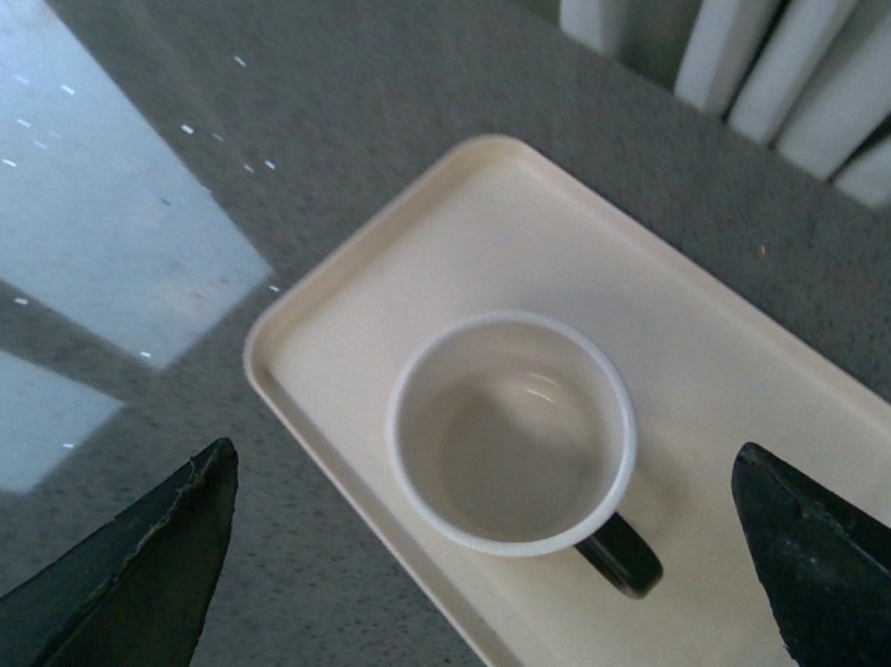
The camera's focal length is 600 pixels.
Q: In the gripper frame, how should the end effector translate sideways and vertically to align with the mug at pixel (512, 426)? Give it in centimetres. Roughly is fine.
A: 3 cm to the right, then 15 cm down.
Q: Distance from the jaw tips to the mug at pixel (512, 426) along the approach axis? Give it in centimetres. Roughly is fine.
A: About 20 cm.
